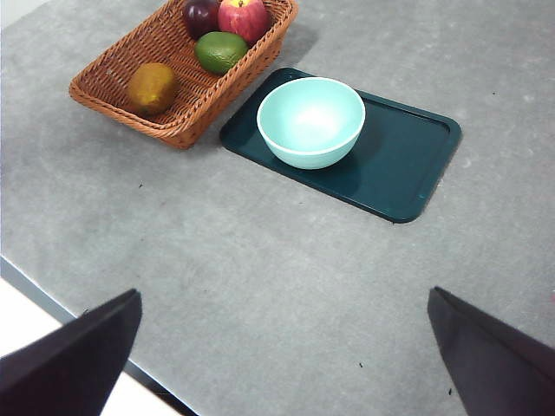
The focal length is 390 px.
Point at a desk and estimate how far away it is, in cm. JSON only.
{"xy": [286, 259], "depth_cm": 40.3}
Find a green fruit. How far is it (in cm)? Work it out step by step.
Pixel: (220, 51)
Endpoints: (202, 66), (234, 34)
Size in pixels = sqrt((234 - 202)^2 + (66 - 34)^2) = 45 px
Physical size ≈ 6.2 cm
Depth = focal length * physical size / size in pixels = 390 * 6.2 / 45 = 53.7 cm
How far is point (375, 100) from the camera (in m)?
0.510
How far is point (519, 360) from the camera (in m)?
0.081
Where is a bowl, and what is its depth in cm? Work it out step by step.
Pixel: (311, 120)
Endpoints: (267, 144), (360, 98)
Size in pixels = sqrt((360 - 267)^2 + (144 - 98)^2) = 104 px
Physical size ≈ 12.0 cm
Depth = focal length * physical size / size in pixels = 390 * 12.0 / 104 = 45.0 cm
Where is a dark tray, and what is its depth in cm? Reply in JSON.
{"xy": [408, 155], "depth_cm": 45.7}
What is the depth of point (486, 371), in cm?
9.3
